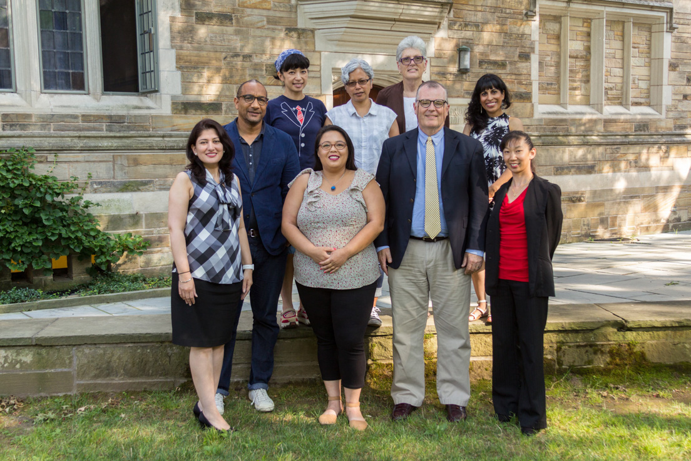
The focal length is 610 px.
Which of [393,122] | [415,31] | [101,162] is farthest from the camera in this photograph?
[415,31]

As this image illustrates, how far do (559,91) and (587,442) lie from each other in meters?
7.46

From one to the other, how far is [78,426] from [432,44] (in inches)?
257

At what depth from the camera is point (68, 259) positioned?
257 inches

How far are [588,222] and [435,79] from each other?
3.52 metres

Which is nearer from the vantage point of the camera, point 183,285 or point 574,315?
point 183,285

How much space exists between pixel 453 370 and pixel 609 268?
413cm

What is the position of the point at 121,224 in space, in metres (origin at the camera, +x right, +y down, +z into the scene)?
(-2.45, -0.06, 6.67)

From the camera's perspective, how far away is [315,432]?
325 cm

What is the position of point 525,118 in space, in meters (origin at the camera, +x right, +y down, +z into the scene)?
(2.65, -1.65, 9.00)

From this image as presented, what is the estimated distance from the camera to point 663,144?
10.2 metres

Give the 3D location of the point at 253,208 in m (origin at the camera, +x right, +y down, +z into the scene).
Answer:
(-0.53, -0.13, 3.51)

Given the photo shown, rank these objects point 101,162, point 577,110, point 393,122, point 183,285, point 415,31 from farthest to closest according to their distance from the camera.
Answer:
point 577,110 → point 415,31 → point 101,162 → point 393,122 → point 183,285

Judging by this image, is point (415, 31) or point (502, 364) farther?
point (415, 31)

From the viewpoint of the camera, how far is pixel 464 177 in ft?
11.0

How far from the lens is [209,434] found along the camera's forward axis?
3.18 meters

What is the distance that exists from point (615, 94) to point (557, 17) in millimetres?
1632

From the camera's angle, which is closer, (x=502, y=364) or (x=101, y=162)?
(x=502, y=364)

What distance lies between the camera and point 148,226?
22.3ft

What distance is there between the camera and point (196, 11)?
268 inches

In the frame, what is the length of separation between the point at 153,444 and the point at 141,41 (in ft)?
17.2

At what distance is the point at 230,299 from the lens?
321 cm

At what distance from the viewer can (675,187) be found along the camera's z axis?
1041 cm
